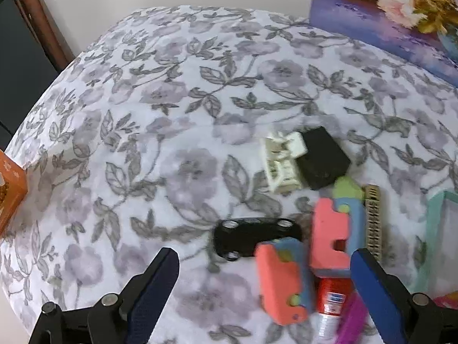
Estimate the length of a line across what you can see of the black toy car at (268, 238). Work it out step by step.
Physical size ≈ 7.8 cm
Edges: (209, 240), (303, 237)
Size in pixels = √((303 − 209)² + (240 − 237)²) = 94 px
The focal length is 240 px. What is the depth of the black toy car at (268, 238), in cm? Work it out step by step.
Distance = focal length × physical size / size in pixels = 240 × 7.8 / 94 = 19.9 cm
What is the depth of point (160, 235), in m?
0.216
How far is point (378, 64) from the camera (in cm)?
31.8
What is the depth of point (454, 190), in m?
0.226
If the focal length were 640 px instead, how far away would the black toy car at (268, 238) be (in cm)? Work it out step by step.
Distance = focal length × physical size / size in pixels = 640 × 7.8 / 94 = 53.1 cm
